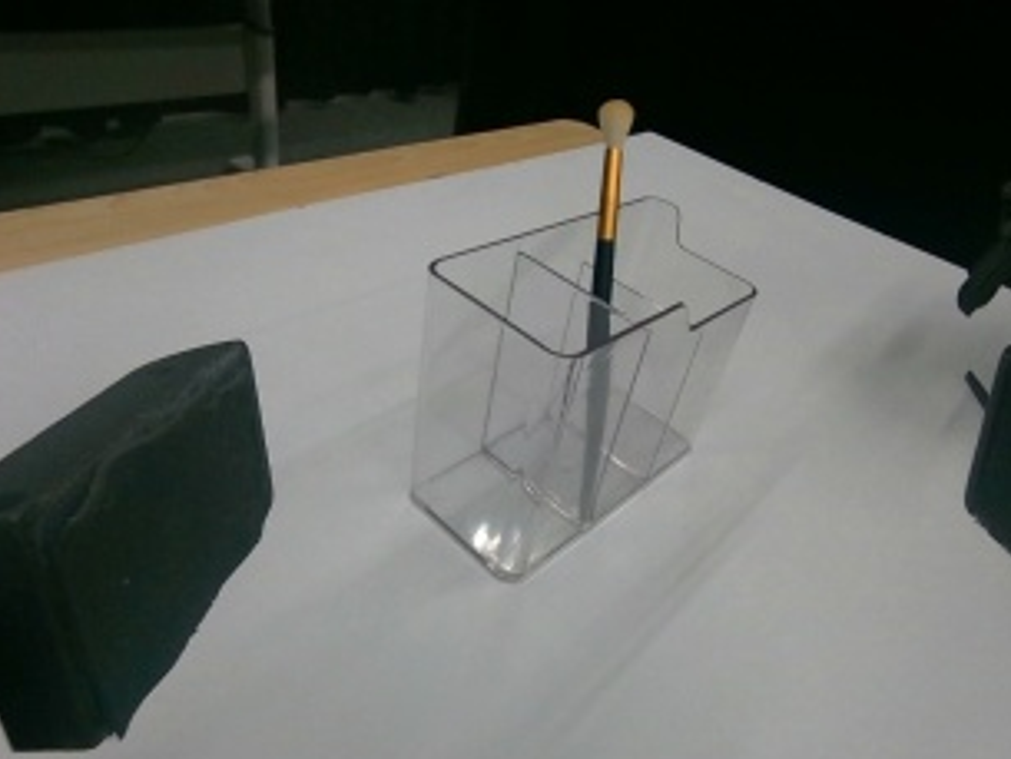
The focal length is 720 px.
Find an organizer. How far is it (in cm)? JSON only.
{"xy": [568, 379], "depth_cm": 20.4}
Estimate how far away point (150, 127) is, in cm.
209.5
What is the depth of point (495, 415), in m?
0.228
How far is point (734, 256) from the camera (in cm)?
53.3
